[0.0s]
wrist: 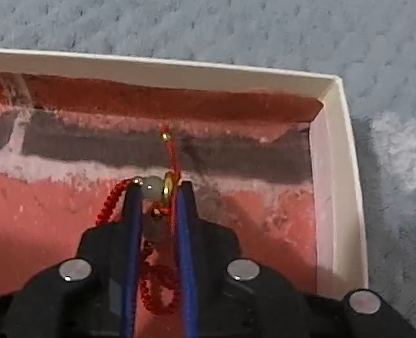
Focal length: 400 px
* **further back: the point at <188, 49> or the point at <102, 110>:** the point at <188, 49>
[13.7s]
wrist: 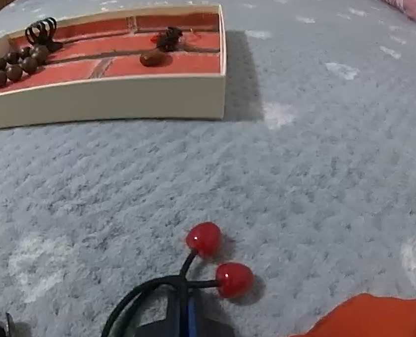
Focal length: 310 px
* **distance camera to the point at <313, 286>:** 0.121 m
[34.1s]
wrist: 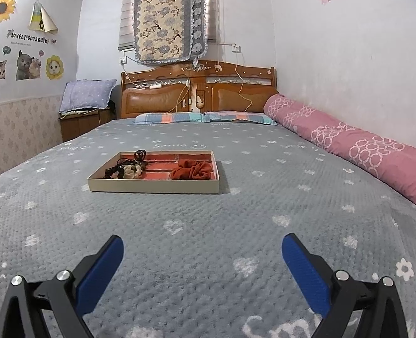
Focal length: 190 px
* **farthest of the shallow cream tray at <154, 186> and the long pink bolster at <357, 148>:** the long pink bolster
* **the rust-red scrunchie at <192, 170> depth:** 0.437 m
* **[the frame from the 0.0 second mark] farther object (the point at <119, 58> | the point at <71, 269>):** the point at <119, 58>
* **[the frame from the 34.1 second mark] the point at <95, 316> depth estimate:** 0.140 m
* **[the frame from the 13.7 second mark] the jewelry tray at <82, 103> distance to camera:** 0.205 m
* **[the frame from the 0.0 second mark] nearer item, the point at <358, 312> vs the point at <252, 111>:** the point at <358, 312>
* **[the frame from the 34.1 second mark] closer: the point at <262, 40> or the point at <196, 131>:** the point at <196, 131>
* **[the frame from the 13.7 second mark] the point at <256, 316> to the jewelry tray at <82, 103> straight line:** 0.180 m
